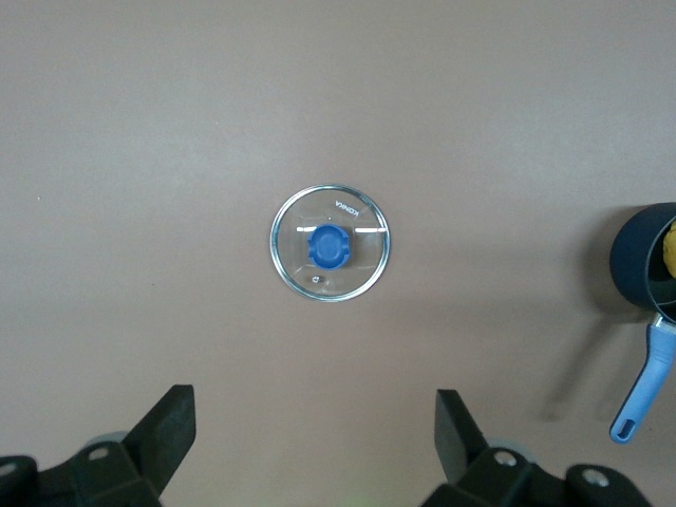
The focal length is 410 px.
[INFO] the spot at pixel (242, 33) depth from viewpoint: 565 millimetres.
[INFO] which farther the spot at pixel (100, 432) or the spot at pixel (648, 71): The spot at pixel (100, 432).
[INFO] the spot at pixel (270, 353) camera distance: 628 millimetres.
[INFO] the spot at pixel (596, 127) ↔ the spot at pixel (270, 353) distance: 576 millimetres.
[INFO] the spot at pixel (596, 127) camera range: 574 millimetres.
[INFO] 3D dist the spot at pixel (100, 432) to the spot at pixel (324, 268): 462 millimetres.
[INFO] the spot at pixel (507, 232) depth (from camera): 596 millimetres.
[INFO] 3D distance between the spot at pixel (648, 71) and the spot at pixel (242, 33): 565 millimetres.
